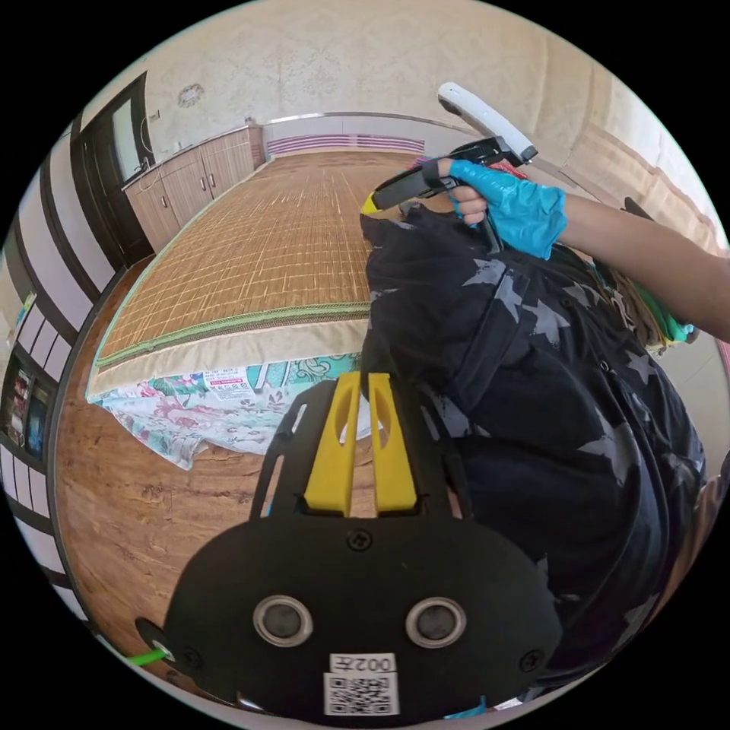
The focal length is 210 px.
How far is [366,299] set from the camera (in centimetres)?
29.6

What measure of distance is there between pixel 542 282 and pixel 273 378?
492mm

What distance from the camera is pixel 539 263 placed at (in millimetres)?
352

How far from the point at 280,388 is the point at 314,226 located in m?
0.390

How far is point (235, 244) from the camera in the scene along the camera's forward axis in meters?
0.392

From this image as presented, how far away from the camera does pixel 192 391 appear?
0.837 feet

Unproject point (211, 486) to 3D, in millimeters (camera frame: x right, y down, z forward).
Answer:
(-740, 543, 765)

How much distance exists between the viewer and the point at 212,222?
50.6cm

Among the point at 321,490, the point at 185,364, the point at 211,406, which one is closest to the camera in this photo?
the point at 321,490

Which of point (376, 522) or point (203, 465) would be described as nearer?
point (376, 522)

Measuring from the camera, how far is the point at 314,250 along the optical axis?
36.0cm

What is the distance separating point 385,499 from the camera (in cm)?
6.1

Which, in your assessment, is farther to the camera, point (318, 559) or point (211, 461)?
point (211, 461)

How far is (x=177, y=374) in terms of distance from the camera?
236 mm

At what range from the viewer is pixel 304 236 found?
1.294 feet

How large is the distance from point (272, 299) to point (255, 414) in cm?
20.0

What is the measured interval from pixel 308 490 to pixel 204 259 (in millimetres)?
561

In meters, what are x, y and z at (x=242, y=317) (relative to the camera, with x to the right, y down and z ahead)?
(-0.178, -0.077, 0.268)

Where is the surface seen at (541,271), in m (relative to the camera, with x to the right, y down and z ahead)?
(0.368, -0.212, 0.334)

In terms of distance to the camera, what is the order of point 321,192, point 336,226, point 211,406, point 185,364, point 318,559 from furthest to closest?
point 321,192 > point 336,226 > point 211,406 > point 185,364 > point 318,559

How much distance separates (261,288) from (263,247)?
0.156 meters

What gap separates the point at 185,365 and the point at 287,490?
298 millimetres

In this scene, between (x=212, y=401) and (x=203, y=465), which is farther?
(x=203, y=465)
